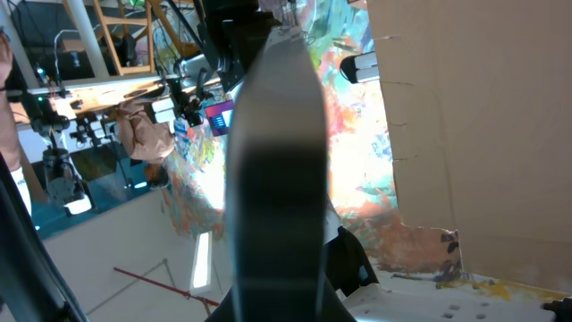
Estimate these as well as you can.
The spot at pixel column 209, row 174 or the spot at pixel column 427, row 21, farther from camera?
the spot at pixel column 209, row 174

